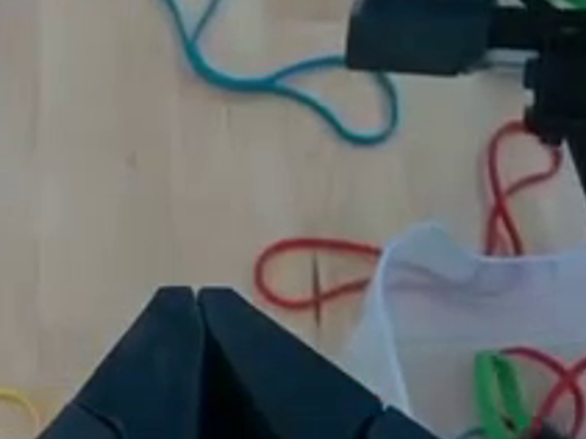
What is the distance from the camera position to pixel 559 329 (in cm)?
34.3

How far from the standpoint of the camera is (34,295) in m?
0.301

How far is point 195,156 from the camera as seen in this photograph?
1.125ft

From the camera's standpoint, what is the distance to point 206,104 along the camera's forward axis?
1.166 ft

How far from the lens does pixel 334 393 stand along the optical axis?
0.079m

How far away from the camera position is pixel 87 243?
31.5 cm

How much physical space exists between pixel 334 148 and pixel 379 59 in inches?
4.99

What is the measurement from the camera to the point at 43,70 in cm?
34.5

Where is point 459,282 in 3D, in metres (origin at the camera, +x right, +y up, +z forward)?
(0.056, -0.022, 0.343)

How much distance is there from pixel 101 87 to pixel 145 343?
0.275 meters

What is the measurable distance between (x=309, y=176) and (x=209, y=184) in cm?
3.9

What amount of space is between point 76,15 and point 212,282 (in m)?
0.129

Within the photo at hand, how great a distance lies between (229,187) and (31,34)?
0.103m

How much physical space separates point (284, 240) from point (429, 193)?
0.203ft

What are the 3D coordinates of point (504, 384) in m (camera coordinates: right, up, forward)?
(0.067, -0.054, 0.325)

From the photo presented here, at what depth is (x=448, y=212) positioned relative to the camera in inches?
14.10

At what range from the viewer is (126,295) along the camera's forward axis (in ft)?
1.015

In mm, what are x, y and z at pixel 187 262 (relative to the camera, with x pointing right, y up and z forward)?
(-38, -15, 321)
